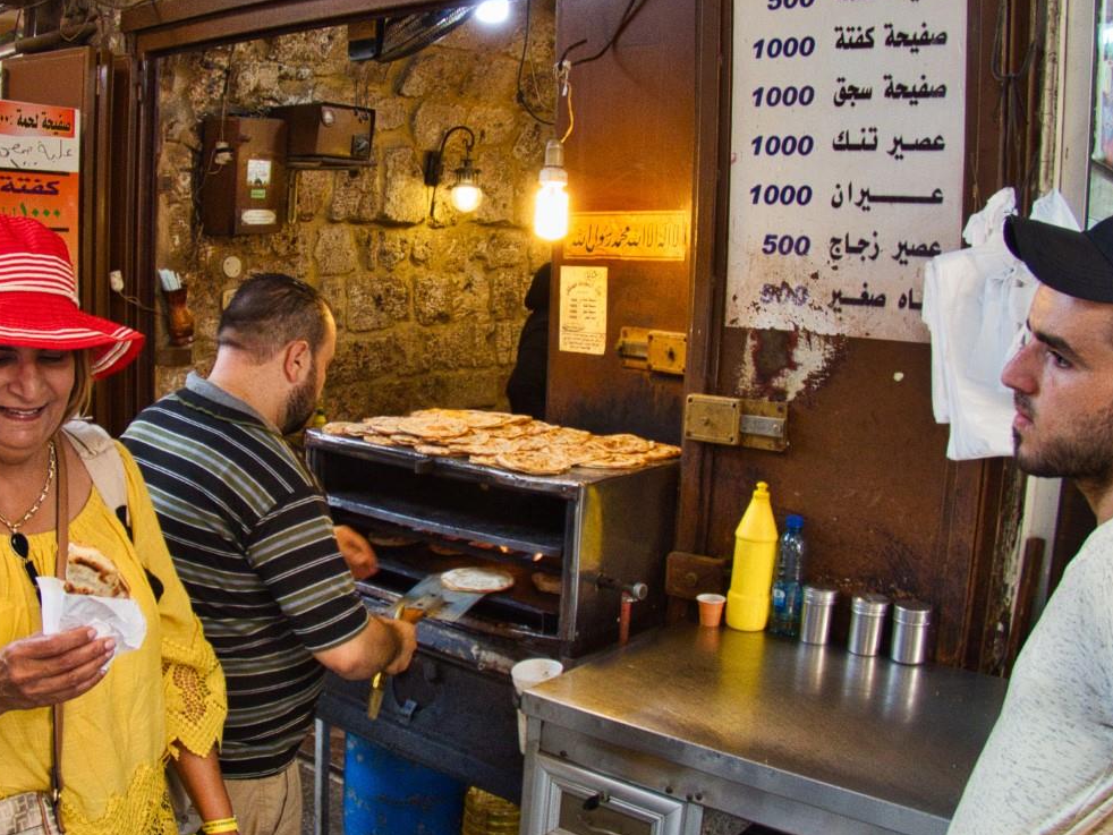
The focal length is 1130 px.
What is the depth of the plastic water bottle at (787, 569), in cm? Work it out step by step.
Edge pixels: (795, 513), (783, 638)
Physical span ≈ 35.4 cm
Apparent span = sqrt((795 - 783)^2 + (638 - 513)^2) = 126 px
Depth = focal length * physical span / apparent span = 1130 * 35.4 / 126 = 317.5 cm
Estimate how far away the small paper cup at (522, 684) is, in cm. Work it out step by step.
Edge pixels: (560, 662), (519, 750)
Physical span ≈ 25.9 cm
Apparent span = sqrt((560 - 519)^2 + (750 - 662)^2) = 97 px
Depth = focal length * physical span / apparent span = 1130 * 25.9 / 97 = 301.7 cm
